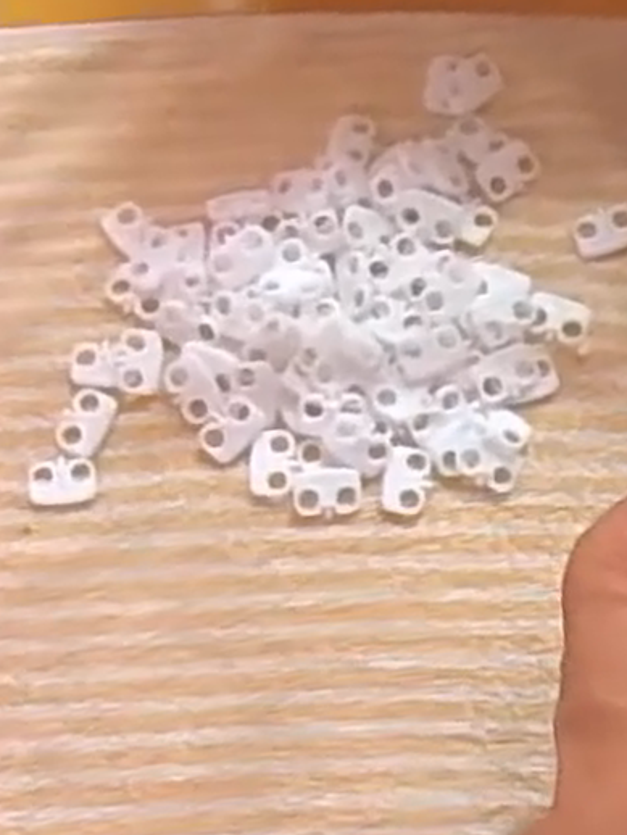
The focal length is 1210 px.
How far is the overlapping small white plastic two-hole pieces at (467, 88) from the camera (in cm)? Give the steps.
Edge pixels: (424, 84), (502, 84)
Physical size ≈ 2.2 cm
Size in the image = 502 - 424 = 78 px
Depth = focal length · physical size / size in the image = 1210 · 2.2 / 78 = 34.1 cm
